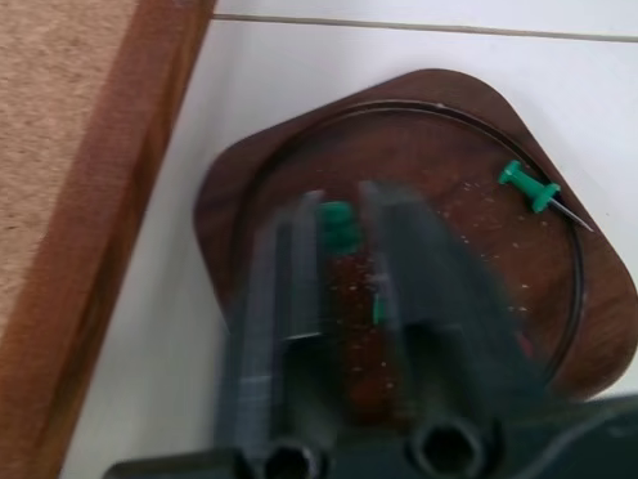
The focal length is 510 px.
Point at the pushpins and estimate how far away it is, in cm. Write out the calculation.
Position in the image: (540, 195)
Edges: (502, 173), (580, 217)
Apparent size = sqrt((580 - 502)^2 + (217 - 173)^2) = 90 px
Actual size: about 2.2 cm
Depth = focal length * actual size / apparent size = 510 * 2.2 / 90 = 12.5 cm
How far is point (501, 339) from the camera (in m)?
0.06
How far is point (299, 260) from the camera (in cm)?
8.0
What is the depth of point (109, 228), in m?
0.12
